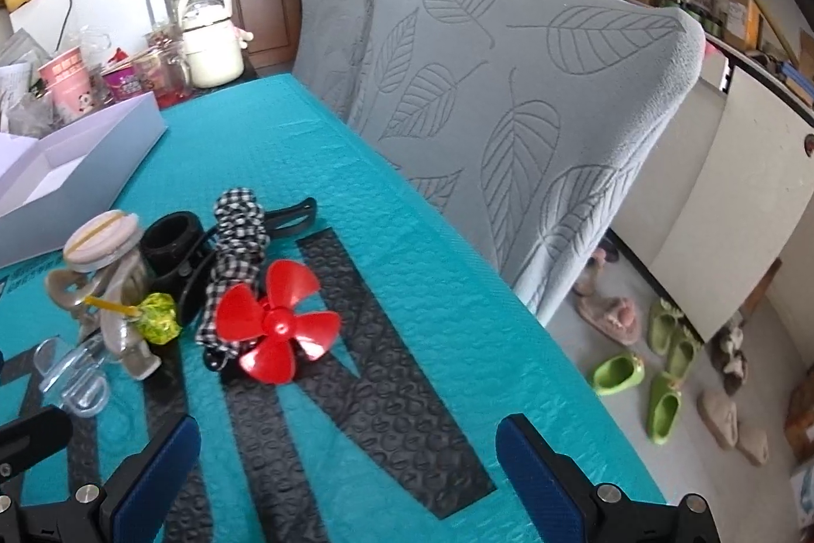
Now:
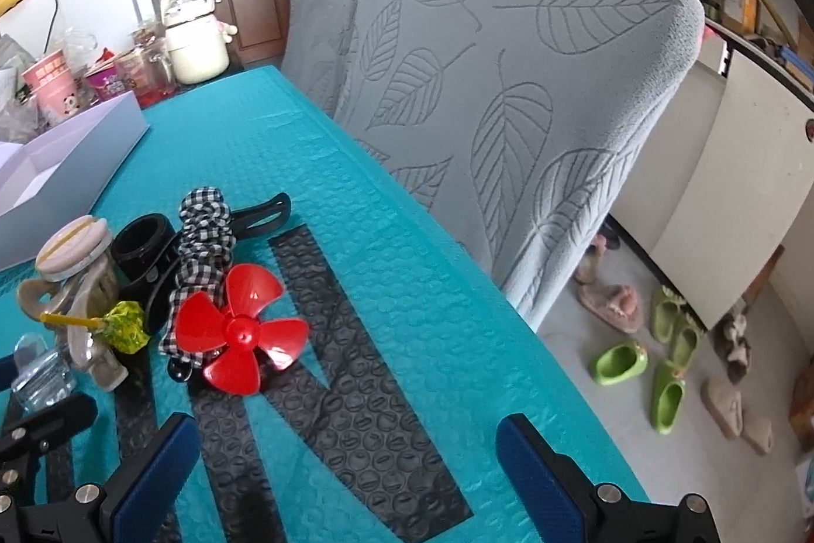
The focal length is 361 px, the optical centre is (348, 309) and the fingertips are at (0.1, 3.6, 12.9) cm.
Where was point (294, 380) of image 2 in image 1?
[325, 369]
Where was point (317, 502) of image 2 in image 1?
[351, 481]
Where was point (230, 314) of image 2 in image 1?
[268, 306]
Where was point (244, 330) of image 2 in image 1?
[281, 321]
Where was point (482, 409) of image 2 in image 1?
[501, 395]
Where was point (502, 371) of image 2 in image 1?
[519, 362]
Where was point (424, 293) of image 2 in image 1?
[446, 293]
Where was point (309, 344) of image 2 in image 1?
[339, 337]
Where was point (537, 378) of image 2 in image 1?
[550, 372]
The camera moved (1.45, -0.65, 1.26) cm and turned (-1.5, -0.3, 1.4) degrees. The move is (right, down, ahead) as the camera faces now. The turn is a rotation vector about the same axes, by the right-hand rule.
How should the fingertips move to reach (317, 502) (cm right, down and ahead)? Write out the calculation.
Match in image 1: (351, 481)
Lens distortion: too large to triangulate
Depth ~ 11.4 cm
Right of the camera ~ -1.1 cm
Down from the camera ~ 6.8 cm
Offset = (right, down, depth) - fingertips = (-1.1, 6.8, 11.4) - (0.1, 3.6, 12.9) = (-1.2, 3.2, -1.5) cm
Between the fingers? no
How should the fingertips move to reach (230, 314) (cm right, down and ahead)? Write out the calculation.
Match in image 1: (268, 306)
Lens distortion: too large to triangulate
Depth ~ 14.1 cm
Right of the camera ~ -4.8 cm
Down from the camera ~ 0.2 cm
Offset = (right, down, depth) - fingertips = (-4.8, 0.2, 14.1) - (0.1, 3.6, 12.9) = (-4.9, -3.4, 1.2) cm
Between the fingers? no
